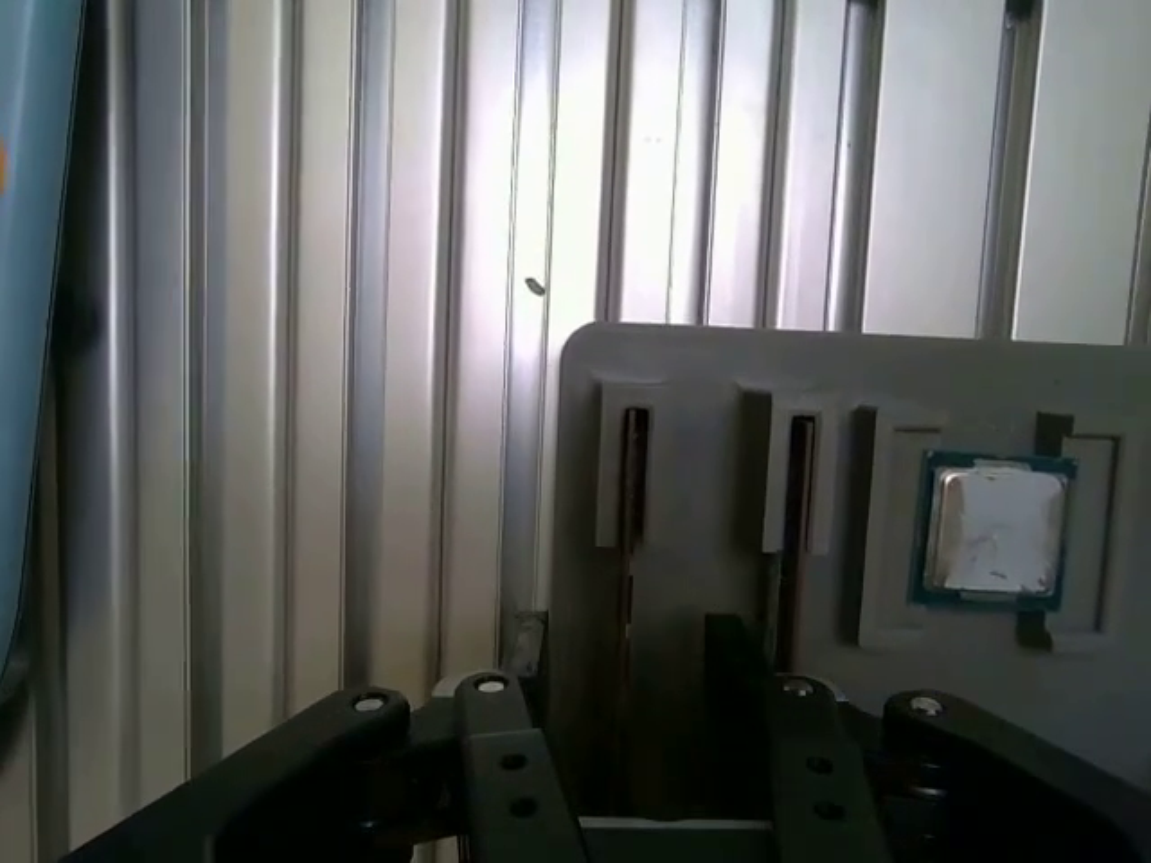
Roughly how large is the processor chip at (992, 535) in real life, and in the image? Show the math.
True size ≈ 3.5 cm
Opposite edges: (988, 603), (997, 458)
Size in pixels = √((997 − 988)² + (603 − 458)²) = 145 px
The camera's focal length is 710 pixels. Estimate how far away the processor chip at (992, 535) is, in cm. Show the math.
Depth = focal length × true size / size in pixels = 710 × 3.5 / 145 = 17.1 cm
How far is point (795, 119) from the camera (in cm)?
17.4
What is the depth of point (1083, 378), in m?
0.17
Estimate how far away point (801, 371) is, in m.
0.17
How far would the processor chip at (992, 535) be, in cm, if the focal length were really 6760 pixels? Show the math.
Depth = focal length × true size / size in pixels = 6760 × 3.5 / 145 = 163.2 cm
